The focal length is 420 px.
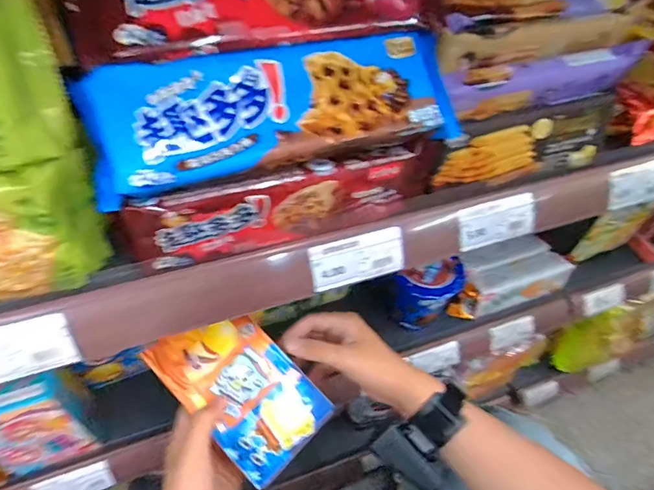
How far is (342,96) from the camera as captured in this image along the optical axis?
26.8cm

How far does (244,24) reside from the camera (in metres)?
0.250

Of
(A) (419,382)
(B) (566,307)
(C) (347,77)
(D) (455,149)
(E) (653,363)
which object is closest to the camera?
(C) (347,77)

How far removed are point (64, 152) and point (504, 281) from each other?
58.1 centimetres

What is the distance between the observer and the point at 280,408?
36.6cm

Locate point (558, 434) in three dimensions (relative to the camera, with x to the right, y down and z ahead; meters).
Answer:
(0.498, 0.407, 0.904)

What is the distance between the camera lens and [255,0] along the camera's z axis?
252 mm

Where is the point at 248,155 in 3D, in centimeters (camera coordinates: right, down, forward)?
(-4.5, -5.2, 24.7)

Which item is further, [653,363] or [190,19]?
[653,363]

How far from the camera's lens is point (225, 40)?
0.812 feet

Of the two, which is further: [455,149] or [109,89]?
[455,149]

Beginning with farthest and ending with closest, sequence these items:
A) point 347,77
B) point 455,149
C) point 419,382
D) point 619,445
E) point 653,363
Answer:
point 653,363 → point 619,445 → point 419,382 → point 455,149 → point 347,77

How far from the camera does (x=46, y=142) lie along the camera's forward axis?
8.92 inches

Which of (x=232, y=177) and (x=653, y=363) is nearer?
(x=232, y=177)

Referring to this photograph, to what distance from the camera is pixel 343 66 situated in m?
0.271

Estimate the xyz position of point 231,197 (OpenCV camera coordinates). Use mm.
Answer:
(-59, -30, 264)

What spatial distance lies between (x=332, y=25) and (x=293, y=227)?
13.4cm

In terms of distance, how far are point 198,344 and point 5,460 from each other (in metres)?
0.275

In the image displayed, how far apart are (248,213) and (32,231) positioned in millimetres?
122

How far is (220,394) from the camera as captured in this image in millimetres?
362

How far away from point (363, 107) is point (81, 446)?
0.482 m

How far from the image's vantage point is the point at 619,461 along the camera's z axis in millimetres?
875

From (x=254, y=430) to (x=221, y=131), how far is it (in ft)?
0.812
